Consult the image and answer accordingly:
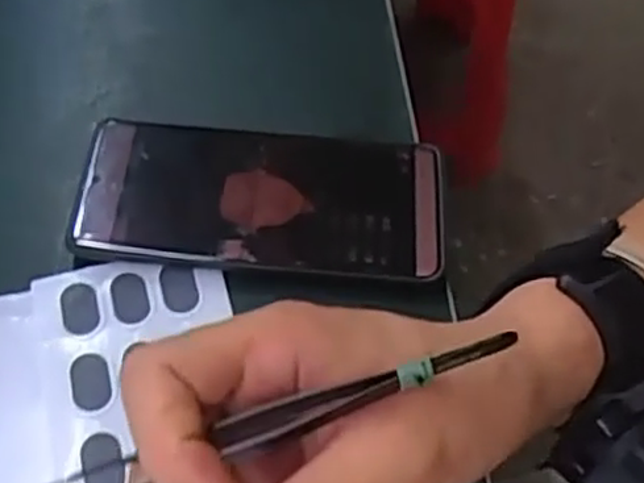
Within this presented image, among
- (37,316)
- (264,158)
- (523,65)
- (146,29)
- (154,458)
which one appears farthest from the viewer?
(523,65)

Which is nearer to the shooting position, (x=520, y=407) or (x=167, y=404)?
(x=167, y=404)

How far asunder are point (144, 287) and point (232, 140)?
82 millimetres

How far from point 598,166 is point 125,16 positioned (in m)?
1.01

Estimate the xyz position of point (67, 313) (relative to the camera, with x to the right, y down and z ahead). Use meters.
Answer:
(-0.107, 0.030, 0.355)

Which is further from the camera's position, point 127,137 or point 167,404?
point 127,137

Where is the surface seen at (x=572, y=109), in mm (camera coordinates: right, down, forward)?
(374, -200, 1307)

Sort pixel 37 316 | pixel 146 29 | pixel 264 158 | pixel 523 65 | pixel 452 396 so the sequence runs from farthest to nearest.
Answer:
pixel 523 65
pixel 146 29
pixel 264 158
pixel 37 316
pixel 452 396

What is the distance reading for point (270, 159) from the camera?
390 millimetres

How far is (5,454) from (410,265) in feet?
0.59

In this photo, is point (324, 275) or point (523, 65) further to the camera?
point (523, 65)

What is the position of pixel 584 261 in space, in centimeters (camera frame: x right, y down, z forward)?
(8.8, 0.6, 29.6)

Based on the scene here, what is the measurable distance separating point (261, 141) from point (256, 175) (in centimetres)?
2.0

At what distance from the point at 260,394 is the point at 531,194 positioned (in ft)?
3.71

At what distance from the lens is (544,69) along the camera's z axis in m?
1.31

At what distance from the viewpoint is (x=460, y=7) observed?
53.53 inches

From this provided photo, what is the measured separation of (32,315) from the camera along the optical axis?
0.35 meters

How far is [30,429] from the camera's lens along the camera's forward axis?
12.96 inches

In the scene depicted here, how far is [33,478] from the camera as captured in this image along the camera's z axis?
12.56 inches

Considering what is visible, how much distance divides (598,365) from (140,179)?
0.21 m

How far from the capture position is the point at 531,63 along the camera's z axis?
4.286ft

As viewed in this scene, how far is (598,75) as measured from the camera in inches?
52.87

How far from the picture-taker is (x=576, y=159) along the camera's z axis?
51.42 inches
